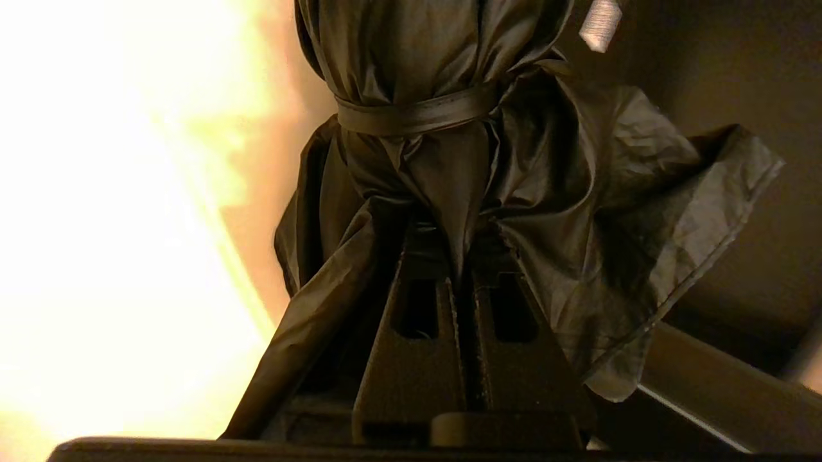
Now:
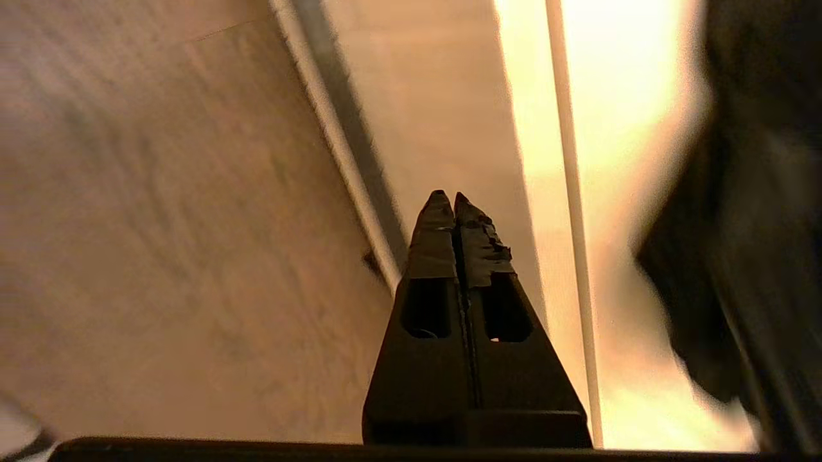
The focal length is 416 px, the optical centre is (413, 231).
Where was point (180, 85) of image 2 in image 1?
out of view
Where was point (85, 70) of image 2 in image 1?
out of view
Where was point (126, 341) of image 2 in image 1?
out of view
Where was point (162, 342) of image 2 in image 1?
out of view
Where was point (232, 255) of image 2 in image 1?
out of view
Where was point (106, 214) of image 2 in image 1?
out of view
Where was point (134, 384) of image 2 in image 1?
out of view
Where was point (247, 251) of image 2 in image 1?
out of view
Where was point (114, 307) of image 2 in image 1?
out of view
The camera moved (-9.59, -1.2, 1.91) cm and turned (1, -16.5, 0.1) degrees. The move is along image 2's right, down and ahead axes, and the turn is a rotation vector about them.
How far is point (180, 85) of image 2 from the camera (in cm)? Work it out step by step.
In image 1: out of view, so can't triangulate
Depth ≈ 45.0 cm
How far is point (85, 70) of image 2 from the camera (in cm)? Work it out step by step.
In image 1: out of view, so can't triangulate
Depth ≈ 41.0 cm
